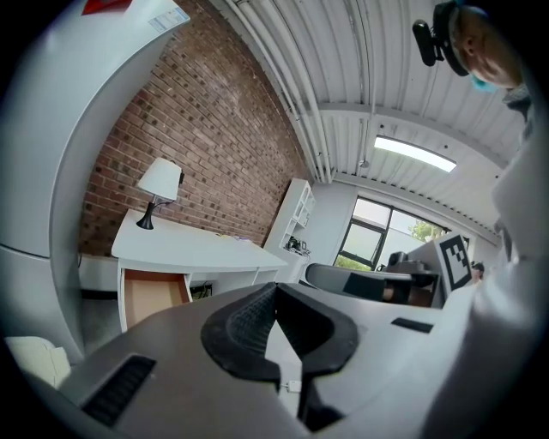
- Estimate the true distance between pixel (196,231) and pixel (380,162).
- Around 311.7 cm
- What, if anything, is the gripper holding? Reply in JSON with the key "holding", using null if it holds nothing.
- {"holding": null}
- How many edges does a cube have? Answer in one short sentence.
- A cube has twelve edges.
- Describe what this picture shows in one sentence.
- A fisheye view from behind a black gripper shows a room with a brick wall, a white desk with a lamp on it, a window, a white ribbed ceiling and part of a person at the upper right.
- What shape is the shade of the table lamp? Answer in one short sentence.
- The lampshade is shaped like a cone with its top cut off, wider at the bottom than at the top.
